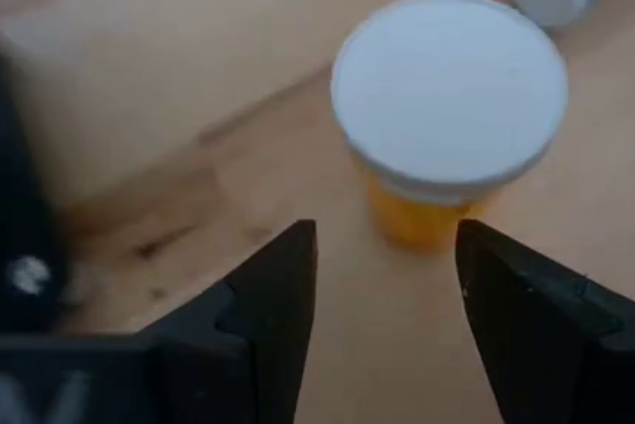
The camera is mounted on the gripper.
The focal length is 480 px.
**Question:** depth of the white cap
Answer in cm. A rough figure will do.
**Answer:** 9

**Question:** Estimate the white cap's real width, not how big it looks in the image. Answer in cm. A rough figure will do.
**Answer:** 5

